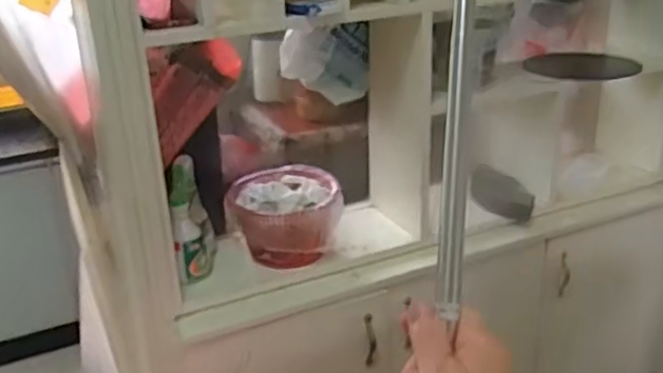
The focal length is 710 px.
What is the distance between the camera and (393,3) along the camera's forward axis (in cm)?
133.5

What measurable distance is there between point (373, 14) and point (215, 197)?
0.543 metres

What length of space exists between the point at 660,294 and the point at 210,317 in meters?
1.198

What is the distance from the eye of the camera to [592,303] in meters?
1.799

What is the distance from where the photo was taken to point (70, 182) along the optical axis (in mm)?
1336

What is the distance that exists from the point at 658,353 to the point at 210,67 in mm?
1335

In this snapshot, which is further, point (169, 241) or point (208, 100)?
point (208, 100)

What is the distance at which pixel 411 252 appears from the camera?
1461mm

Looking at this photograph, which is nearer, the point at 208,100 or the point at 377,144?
the point at 208,100

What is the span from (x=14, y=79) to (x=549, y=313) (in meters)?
1.291

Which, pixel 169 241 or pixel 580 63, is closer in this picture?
pixel 169 241

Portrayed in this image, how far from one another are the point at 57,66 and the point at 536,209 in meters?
1.075

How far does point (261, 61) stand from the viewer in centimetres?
288.1

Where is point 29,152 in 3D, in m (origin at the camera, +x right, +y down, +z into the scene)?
(-1.002, -0.114, 2.342)

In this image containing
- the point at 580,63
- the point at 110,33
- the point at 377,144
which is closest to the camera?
the point at 110,33

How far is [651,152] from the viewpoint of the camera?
1773mm

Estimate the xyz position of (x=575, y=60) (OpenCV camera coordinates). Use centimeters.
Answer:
(66.4, -34.3, 192.1)

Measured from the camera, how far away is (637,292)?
1824mm

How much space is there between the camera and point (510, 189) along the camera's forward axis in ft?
5.299

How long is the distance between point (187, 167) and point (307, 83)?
324 mm

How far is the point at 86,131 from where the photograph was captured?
1339mm

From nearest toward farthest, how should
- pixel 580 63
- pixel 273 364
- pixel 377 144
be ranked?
pixel 273 364 → pixel 377 144 → pixel 580 63

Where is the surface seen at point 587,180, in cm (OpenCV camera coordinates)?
(61.9, -1.4, 171.0)
